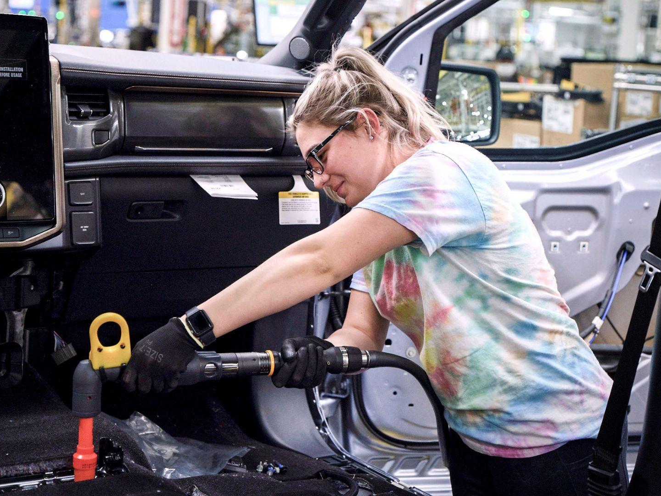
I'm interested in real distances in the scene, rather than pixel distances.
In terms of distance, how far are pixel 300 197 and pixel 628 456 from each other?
4.97 ft

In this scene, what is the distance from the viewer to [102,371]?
1499 mm

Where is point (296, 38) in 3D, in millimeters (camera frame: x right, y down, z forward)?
(-102, -619, 2375)

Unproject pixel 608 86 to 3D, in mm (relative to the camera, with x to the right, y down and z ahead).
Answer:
(1837, -1065, 5359)

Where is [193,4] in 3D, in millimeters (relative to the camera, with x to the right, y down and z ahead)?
(-1055, -1880, 6165)

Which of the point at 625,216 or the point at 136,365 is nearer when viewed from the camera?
the point at 136,365

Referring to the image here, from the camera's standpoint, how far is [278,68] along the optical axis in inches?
92.3

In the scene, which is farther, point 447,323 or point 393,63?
point 393,63

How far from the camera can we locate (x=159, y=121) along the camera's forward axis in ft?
6.70

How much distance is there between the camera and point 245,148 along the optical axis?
2.18m

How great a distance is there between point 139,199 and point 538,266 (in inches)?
41.2

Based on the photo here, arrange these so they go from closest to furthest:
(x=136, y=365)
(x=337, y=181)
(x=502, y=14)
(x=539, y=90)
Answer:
(x=136, y=365), (x=337, y=181), (x=539, y=90), (x=502, y=14)

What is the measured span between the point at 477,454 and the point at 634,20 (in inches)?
331

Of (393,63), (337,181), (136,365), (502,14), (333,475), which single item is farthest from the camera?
(502,14)

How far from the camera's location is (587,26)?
9.26m

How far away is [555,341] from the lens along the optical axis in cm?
155

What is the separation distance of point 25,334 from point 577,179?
70.3 inches

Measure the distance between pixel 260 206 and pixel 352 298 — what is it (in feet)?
1.56

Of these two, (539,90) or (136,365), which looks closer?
(136,365)

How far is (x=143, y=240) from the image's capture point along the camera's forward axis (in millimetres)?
2137

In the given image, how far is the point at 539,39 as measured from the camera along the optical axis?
8.92 metres

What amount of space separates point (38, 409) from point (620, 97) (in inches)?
172

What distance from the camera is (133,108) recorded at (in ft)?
6.59
